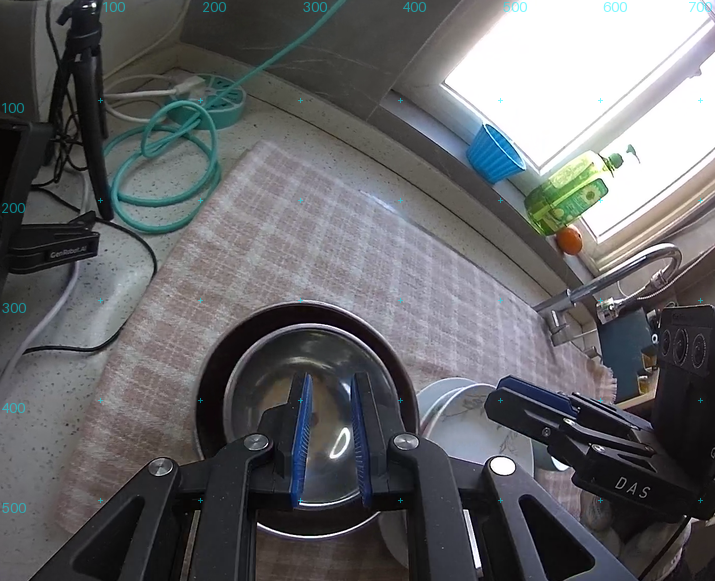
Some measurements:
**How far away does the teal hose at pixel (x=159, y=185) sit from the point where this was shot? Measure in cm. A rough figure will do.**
27 cm.

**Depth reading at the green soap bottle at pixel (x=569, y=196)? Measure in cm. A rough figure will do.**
48 cm.

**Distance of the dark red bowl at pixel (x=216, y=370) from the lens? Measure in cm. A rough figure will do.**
15 cm.

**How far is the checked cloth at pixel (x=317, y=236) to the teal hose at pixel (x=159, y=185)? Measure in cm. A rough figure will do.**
18 cm.

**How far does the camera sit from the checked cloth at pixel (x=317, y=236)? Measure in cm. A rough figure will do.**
31 cm.

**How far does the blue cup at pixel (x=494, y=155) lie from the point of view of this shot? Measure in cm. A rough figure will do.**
46 cm.

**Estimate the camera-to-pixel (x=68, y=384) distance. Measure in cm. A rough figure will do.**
16 cm.

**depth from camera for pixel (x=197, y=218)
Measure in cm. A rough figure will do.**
24 cm.

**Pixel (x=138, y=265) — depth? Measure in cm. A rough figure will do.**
23 cm.

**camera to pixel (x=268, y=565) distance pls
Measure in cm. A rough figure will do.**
16 cm.

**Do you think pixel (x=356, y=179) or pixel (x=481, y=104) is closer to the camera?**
Pixel (x=356, y=179).

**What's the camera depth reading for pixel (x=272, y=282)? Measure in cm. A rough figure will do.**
26 cm.

